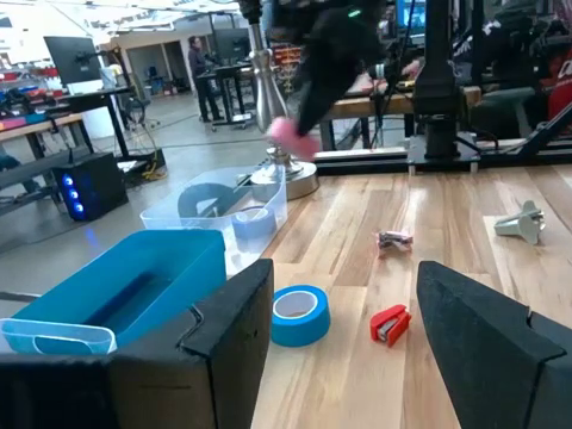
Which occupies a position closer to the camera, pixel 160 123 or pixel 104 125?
pixel 104 125

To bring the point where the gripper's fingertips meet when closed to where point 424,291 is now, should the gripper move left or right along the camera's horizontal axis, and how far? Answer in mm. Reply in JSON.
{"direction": "right", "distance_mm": 19}

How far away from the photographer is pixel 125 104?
5.108 metres

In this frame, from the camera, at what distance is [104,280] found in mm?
441

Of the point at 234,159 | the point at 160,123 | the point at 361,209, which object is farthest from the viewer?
the point at 160,123

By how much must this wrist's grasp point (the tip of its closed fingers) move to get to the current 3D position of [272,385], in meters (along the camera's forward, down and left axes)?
(0.211, 0.122, 0.029)

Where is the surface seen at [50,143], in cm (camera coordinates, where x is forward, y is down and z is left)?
(366.5, -64.8, 214.5)

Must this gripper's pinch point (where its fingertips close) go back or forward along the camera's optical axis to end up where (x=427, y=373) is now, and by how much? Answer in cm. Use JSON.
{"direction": "forward", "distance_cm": 19.0}

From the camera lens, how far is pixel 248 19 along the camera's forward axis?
24.89 inches

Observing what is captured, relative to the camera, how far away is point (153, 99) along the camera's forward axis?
5545 mm

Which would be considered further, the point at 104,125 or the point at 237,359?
the point at 104,125

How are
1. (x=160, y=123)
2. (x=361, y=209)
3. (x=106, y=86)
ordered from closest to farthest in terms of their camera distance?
(x=361, y=209) → (x=106, y=86) → (x=160, y=123)

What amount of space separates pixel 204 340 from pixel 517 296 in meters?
0.385

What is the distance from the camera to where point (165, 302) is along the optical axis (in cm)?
34.2

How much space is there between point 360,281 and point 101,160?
143.10 inches

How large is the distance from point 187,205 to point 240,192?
9.3 cm

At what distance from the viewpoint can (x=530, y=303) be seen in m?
0.347

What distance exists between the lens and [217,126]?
588.8cm

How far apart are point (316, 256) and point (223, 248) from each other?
0.421ft

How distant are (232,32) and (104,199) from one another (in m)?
2.917

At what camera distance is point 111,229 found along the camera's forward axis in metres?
3.276

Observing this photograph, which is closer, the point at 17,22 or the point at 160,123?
the point at 17,22

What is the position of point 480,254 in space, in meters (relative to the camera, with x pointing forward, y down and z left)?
(0.438, 0.047, -0.230)

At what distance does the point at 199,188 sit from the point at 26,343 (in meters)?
0.414

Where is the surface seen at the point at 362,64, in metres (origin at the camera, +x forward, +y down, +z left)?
(0.356, -0.139, -0.072)

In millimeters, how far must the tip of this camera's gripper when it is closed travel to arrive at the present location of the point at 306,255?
403

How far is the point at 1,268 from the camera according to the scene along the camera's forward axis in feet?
9.571
